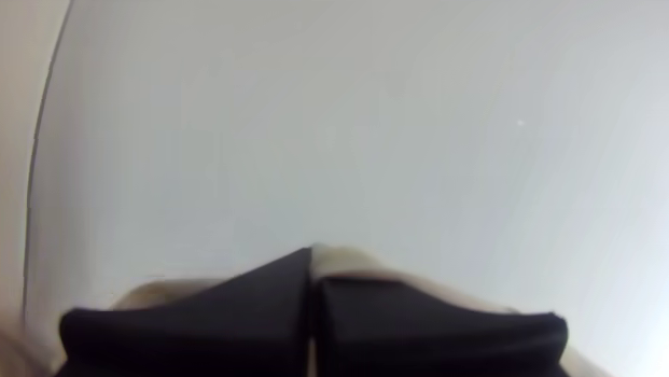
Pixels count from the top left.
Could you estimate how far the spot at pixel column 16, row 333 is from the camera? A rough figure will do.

68 cm.

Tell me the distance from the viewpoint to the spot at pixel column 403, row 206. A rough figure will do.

59 cm.

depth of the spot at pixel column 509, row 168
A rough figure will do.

58 cm.

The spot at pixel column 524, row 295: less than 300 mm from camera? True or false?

False.

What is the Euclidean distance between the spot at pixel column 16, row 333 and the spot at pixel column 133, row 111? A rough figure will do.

75 cm.

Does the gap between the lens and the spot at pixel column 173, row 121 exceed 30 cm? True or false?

True.

